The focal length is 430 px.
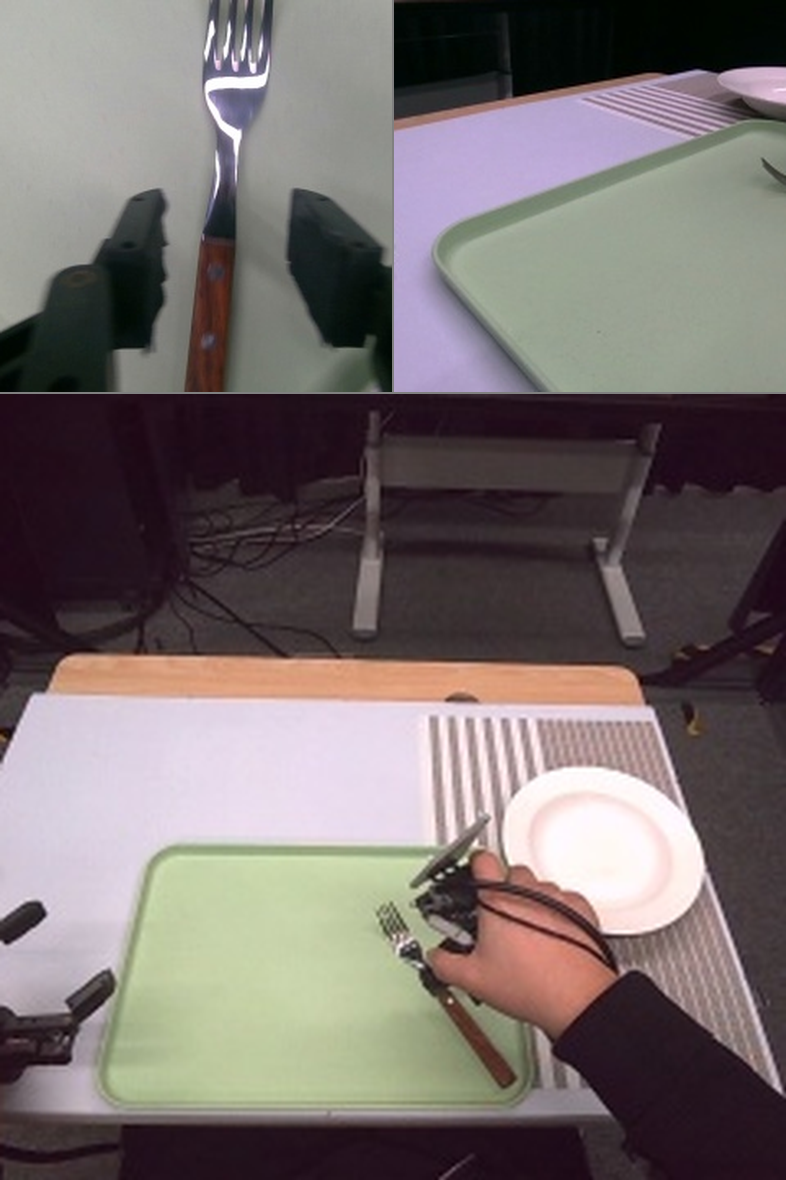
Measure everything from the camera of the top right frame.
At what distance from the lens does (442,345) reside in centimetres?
19.4

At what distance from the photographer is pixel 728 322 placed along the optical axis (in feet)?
0.69

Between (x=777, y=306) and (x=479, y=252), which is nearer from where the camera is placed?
(x=777, y=306)

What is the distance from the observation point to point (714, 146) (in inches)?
16.52

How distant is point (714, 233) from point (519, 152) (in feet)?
0.66

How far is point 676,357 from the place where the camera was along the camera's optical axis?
0.19 meters

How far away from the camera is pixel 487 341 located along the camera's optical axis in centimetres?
19.8

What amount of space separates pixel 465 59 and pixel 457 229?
1773 mm

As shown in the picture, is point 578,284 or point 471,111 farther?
point 471,111

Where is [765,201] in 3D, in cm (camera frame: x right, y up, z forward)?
(13.0, -0.4, 32.3)

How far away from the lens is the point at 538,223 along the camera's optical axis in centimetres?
28.5

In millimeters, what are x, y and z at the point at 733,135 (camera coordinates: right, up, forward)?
(146, 63, 442)

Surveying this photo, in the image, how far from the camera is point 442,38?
171.1 cm

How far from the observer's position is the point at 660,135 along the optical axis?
17.97 inches

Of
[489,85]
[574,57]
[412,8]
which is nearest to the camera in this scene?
[412,8]

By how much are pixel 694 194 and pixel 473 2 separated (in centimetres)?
116.4

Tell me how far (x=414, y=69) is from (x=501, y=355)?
5.953 ft

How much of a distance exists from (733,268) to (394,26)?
1803mm

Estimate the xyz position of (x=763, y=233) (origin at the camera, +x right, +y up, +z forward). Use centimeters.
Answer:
(11.3, -2.4, 28.4)

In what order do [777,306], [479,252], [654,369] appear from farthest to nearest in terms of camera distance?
1. [479,252]
2. [777,306]
3. [654,369]

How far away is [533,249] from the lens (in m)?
0.26

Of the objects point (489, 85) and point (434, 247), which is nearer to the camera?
point (434, 247)

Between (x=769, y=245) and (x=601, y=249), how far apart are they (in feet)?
0.34
